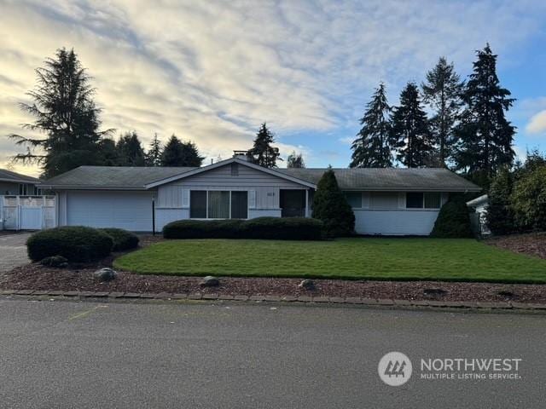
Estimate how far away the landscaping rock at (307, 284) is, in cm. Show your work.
Edges: (298, 285), (315, 285)
True span ≈ 32.0 cm
Span in the image = 315 − 298 = 17 px
Focal length ≈ 420 px
Distance = focal length × true span / span in the image = 420 × 32.0 / 17 = 790.6 cm
